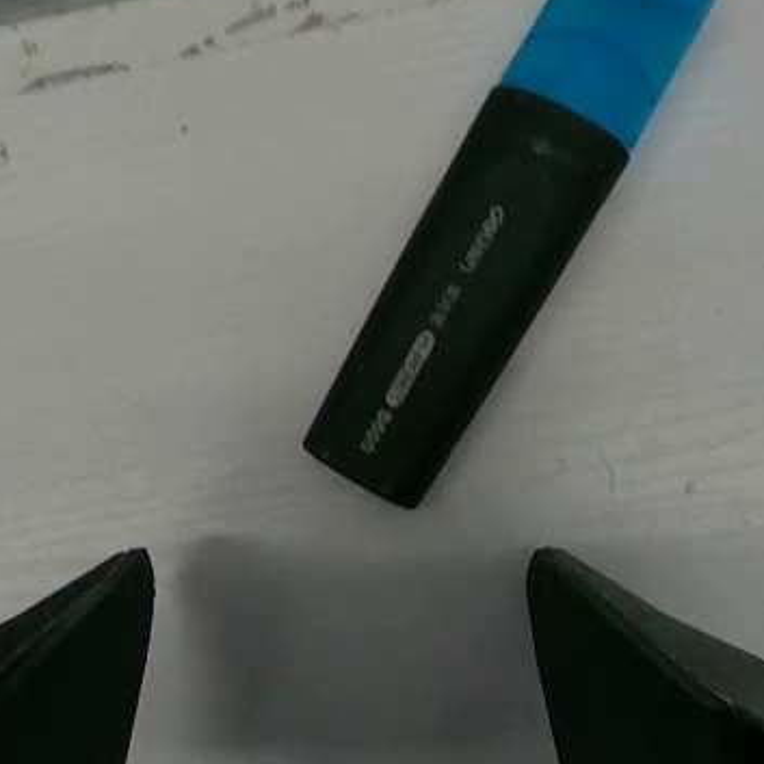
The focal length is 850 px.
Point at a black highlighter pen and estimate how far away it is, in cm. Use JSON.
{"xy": [533, 174], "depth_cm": 14.3}
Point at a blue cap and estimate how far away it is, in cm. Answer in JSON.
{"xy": [620, 22], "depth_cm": 14.5}
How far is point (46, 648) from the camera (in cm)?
9.9
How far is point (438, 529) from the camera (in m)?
0.157
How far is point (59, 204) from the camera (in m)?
0.172
